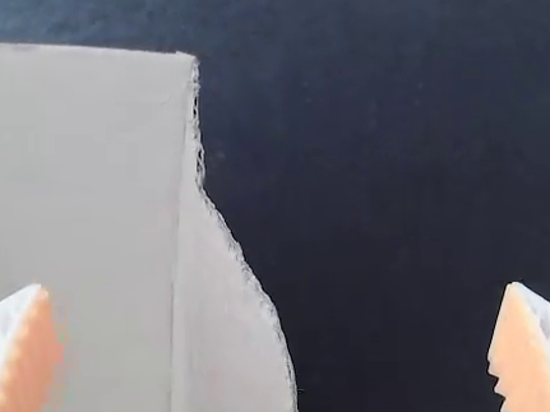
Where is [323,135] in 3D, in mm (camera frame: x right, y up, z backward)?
(20, 29, -287)

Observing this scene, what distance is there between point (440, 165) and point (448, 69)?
1.61 inches

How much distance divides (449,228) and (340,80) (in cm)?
7.6

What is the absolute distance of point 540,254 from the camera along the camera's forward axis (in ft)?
0.860

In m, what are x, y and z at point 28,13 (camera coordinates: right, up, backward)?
(-0.125, 0.098, -0.328)

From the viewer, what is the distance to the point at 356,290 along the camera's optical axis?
10.87 inches

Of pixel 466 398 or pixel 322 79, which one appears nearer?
pixel 466 398

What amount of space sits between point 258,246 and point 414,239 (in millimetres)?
63

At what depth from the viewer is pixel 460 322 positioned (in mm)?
266

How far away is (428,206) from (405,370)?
66 millimetres

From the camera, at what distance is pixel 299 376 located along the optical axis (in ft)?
0.905

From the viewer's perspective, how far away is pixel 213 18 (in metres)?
0.305

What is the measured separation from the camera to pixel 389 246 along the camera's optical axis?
10.85 inches

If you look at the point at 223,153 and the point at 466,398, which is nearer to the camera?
the point at 466,398

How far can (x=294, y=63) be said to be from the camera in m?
0.294

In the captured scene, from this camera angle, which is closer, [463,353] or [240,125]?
[463,353]

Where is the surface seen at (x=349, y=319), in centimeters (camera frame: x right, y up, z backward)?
(2.9, -4.5, -27.5)

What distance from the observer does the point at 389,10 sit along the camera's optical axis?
28.9cm

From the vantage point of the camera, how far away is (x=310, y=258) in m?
0.282

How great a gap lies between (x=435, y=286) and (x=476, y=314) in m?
0.020

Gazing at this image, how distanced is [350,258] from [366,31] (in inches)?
3.78
